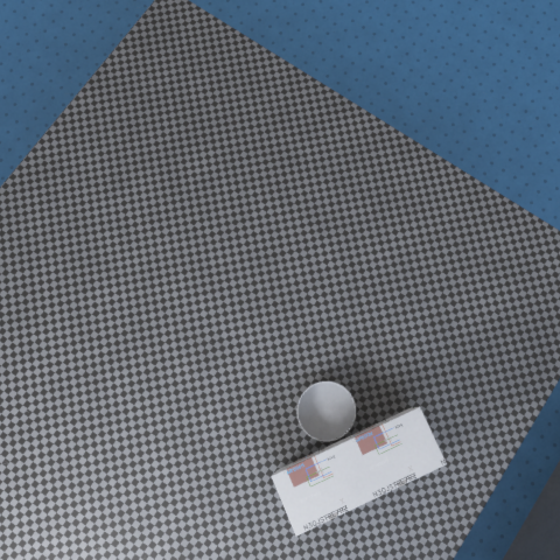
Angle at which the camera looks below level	77 deg
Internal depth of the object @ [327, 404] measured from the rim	25 mm
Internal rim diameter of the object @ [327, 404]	96 mm
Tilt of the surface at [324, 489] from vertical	90 deg
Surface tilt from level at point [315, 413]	0 deg
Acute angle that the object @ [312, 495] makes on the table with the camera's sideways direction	23 deg
